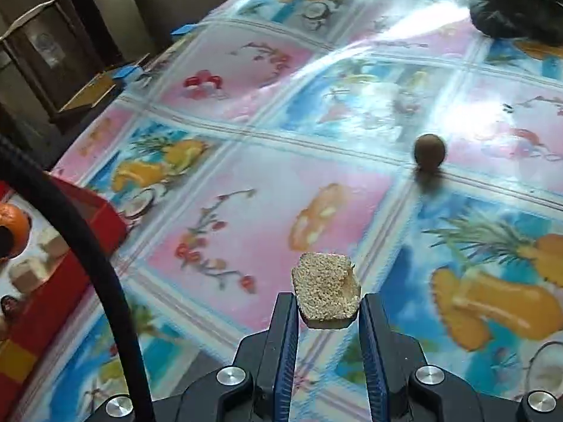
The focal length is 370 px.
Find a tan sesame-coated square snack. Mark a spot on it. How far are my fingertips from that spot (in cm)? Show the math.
Where the fingertips would meet: at (324, 314), depth ~ 12.9 cm
Tan sesame-coated square snack: at (325, 285), depth ~ 12.3 cm
Ahead = object depth - fingertip depth = 12.3 - 12.9 = -0.6 cm
Right of the fingertips ~ 0.0 cm
Down from the fingertips ~ -1.2 cm
Straight-line distance = sqrt(ahead**2 + right**2 + down**2) = sqrt((-0.6)**2 + 0.0**2 + (-1.2)**2) = 1.3 cm
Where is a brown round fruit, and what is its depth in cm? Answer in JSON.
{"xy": [429, 151], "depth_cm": 21.1}
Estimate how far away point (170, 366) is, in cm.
17.4
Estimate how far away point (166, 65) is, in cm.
37.8
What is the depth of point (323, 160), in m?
0.252
